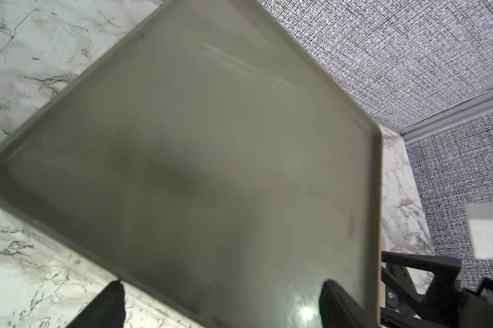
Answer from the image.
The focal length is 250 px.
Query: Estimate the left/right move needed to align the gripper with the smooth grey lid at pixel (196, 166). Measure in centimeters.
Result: Left 1.0 cm
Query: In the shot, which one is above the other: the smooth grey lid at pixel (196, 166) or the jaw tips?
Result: The smooth grey lid at pixel (196, 166)
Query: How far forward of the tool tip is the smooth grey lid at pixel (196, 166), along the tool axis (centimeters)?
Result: About 5.3 cm
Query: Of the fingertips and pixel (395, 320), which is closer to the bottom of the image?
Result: Pixel (395, 320)
